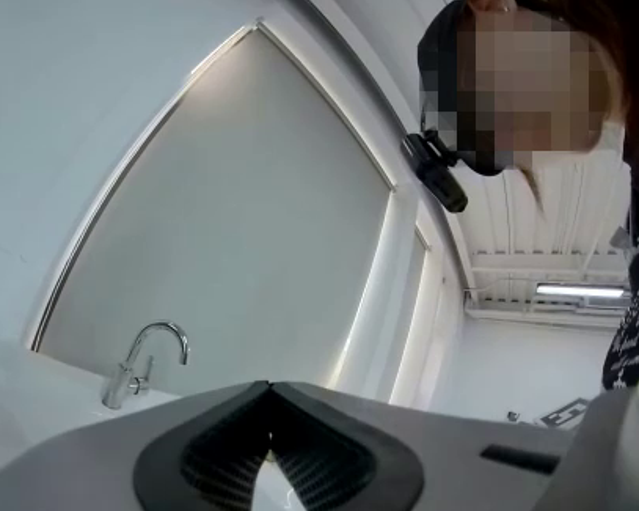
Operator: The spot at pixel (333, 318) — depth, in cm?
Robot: It's roughly 144.8 cm from the lens.
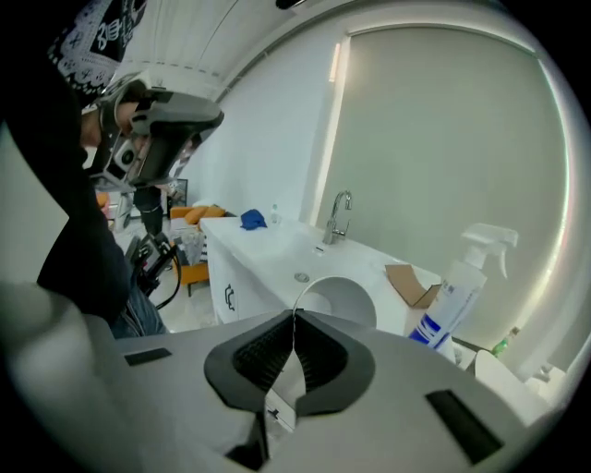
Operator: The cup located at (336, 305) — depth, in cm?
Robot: It's roughly 12.9 cm from the lens.
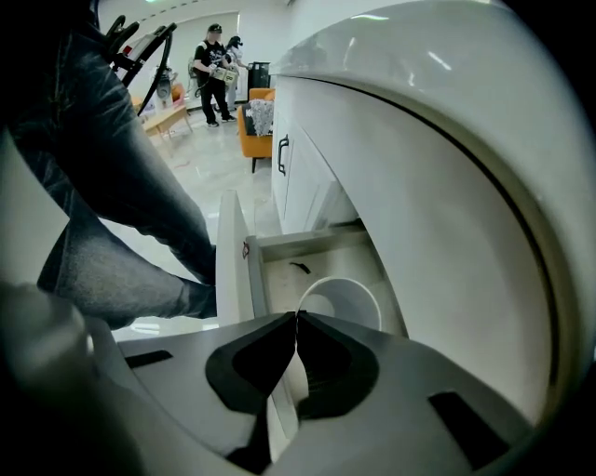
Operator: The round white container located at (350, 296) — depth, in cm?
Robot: It's roughly 12.4 cm from the lens.
